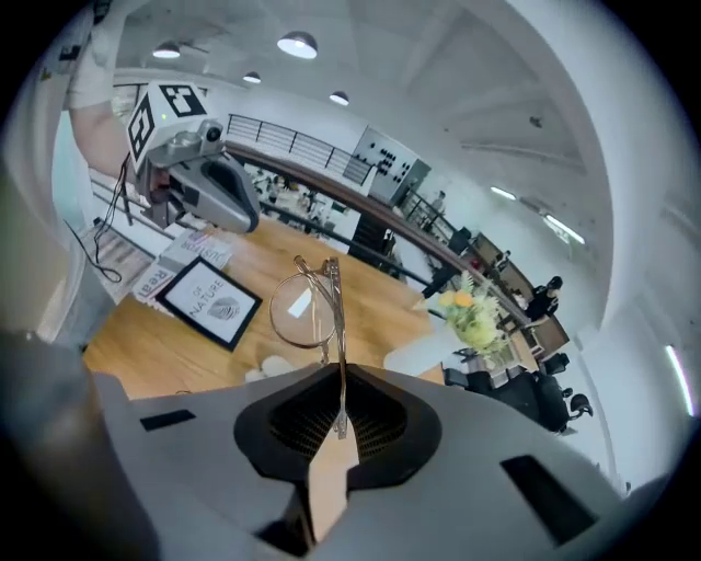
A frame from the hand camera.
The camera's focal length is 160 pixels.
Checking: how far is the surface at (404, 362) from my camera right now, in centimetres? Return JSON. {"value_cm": 43.0}
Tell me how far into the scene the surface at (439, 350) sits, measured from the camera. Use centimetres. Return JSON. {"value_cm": 36.5}
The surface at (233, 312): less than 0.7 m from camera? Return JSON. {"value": true}
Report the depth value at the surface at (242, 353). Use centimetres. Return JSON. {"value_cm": 34.2}
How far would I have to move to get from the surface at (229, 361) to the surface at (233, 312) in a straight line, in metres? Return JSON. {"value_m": 0.122}
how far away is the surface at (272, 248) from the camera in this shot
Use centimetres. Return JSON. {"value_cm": 59.1}
